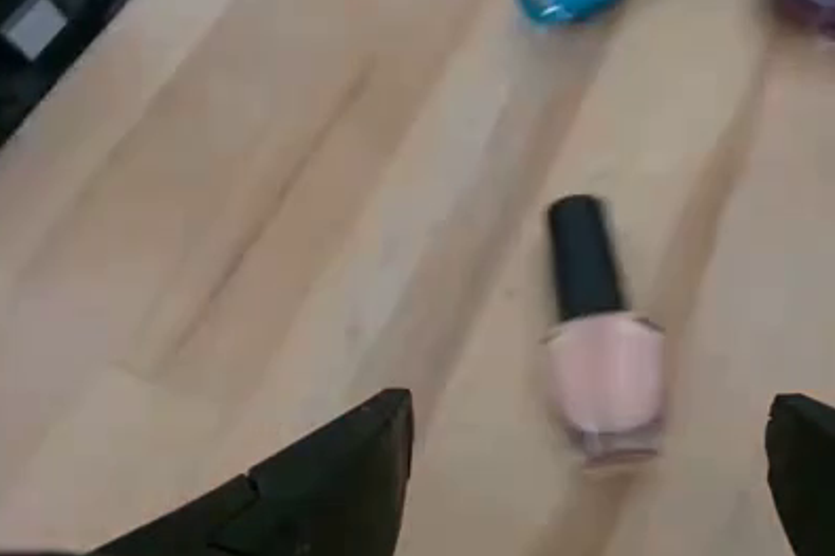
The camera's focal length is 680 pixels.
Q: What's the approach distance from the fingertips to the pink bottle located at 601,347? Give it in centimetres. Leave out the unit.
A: 4
